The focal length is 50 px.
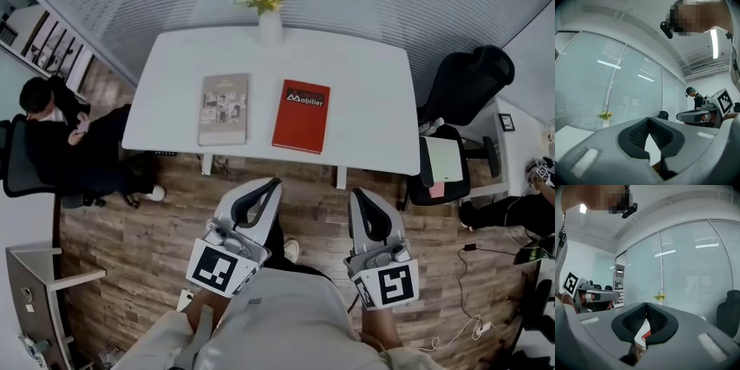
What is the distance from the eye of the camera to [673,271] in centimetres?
75.5

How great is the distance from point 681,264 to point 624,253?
190.0cm

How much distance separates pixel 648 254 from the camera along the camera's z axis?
1063 mm

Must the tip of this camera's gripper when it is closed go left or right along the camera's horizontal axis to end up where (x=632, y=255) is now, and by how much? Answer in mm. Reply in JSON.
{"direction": "left", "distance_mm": 413}

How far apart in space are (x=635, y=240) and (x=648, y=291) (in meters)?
1.436

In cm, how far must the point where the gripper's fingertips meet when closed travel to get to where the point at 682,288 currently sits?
74.2

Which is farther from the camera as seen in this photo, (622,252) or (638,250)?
(622,252)

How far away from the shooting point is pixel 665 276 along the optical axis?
825 millimetres

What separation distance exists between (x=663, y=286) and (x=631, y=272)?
2.796ft

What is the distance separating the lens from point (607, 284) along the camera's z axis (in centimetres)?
183.5

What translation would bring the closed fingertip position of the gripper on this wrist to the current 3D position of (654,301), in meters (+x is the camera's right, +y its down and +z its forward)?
(0.127, 0.367, 0.777)

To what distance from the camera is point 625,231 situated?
1.948 m

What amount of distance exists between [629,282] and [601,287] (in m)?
0.879

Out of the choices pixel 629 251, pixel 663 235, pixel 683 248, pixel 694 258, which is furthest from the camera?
pixel 629 251

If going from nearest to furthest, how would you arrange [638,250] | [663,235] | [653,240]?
[663,235]
[653,240]
[638,250]

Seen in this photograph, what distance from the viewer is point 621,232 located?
6.462 feet

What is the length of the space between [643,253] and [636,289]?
82.4 centimetres

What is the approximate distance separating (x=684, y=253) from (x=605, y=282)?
248.0 centimetres

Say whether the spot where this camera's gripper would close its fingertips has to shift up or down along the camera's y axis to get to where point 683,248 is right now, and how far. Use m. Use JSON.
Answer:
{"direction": "up", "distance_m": 0.486}

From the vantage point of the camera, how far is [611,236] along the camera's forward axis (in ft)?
6.325

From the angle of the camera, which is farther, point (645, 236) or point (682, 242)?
point (645, 236)

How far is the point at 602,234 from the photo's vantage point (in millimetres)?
1612

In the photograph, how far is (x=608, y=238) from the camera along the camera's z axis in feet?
6.138

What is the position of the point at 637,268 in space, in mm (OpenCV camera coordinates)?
(-233, -192, 1214)

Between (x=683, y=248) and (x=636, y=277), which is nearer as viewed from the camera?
(x=683, y=248)

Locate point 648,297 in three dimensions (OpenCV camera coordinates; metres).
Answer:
(0.010, 0.368, 0.969)

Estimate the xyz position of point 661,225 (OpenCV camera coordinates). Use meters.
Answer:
(0.313, -1.195, 0.932)
